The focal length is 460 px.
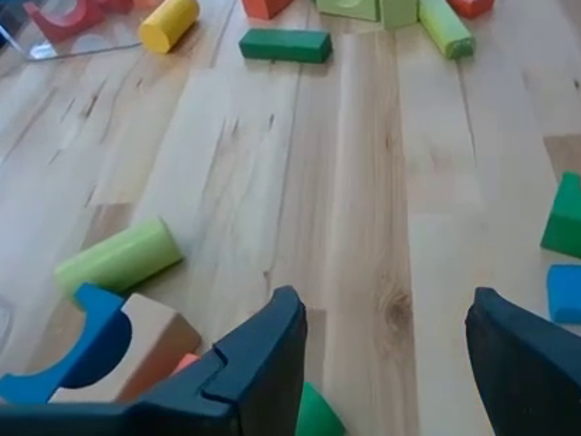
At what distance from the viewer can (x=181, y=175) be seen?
326 millimetres

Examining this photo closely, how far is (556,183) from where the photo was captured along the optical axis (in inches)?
9.84

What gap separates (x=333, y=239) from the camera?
26.3cm

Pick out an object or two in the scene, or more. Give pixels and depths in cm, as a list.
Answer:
- blue arch [75, 357]: 21.8 cm
- lime cylinder [120, 256]: 25.6 cm

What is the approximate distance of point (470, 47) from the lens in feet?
1.110

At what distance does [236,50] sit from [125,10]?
16.4cm

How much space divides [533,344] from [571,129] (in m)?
0.256

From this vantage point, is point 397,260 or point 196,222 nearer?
point 397,260

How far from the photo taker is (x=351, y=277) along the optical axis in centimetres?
24.4

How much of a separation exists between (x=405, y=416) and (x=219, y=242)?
0.146 meters

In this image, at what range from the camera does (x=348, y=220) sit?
26.9cm

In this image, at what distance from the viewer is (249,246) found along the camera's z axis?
273 millimetres

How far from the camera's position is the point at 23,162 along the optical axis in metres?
0.376

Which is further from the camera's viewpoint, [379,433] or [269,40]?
[269,40]

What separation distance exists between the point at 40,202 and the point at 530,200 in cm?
32.2

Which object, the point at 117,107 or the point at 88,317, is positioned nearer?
the point at 88,317

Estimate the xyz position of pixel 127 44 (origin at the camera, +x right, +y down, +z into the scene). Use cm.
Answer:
(-15.3, -16.4, 45.9)

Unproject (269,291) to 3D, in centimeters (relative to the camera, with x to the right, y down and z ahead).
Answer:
(-1.1, 4.0, 25.1)
